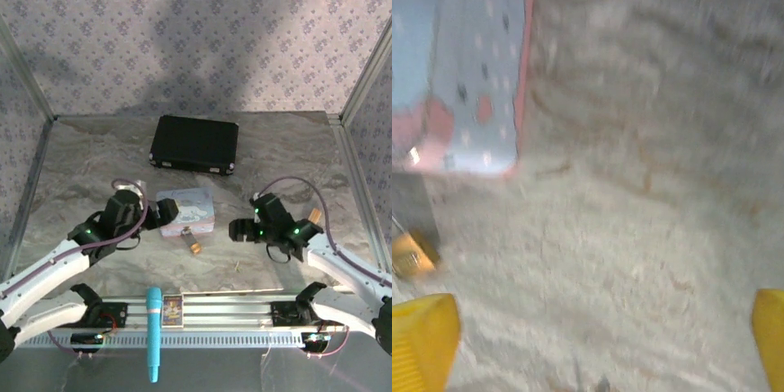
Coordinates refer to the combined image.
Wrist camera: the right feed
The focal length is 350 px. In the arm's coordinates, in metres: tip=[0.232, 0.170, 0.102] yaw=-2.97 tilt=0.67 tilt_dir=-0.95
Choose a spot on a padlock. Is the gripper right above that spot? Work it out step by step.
Padlock: at (404, 253)
Where the gripper would land: (662, 271)
Error right in the picture ≈ -0.145 m
Error up in the picture ≈ 0.010 m
Picture right, in the arm's axes = (cos(yaw), sin(yaw)) = (cos(-2.97), sin(-2.97)) = (-0.985, -0.171)
Picture up, in the arm's axes = (-sin(yaw), cos(yaw)) = (0.171, -0.985)
Move = error right × picture right + error up × picture up = -0.145 × (-0.985, -0.171) + 0.010 × (0.171, -0.985) = (0.145, 0.015) m
New position = tip + move = (0.232, 0.170) + (0.145, 0.015) = (0.377, 0.185) m
Length of the move = √(0.145² + 0.015²) = 0.146 m
Lined up (within 0.02 m)? 0.146 ≥ 0.02, so no
